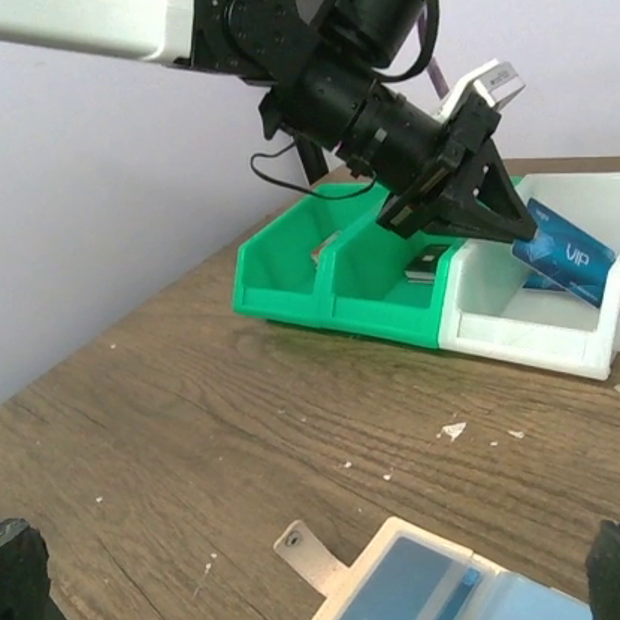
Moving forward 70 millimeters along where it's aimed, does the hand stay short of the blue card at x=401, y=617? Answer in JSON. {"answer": true}
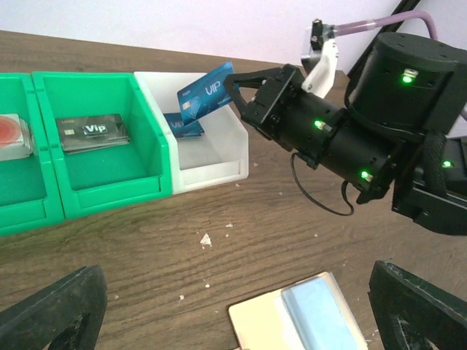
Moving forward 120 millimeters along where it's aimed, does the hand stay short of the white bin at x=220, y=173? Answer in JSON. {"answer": true}
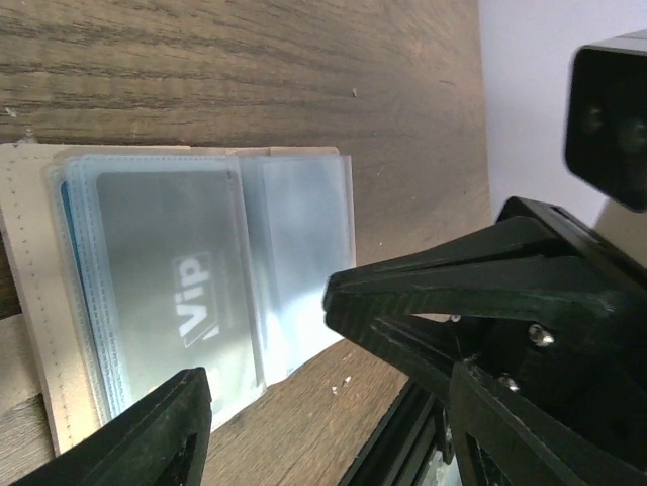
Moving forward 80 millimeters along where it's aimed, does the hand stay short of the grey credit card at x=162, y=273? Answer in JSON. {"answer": false}
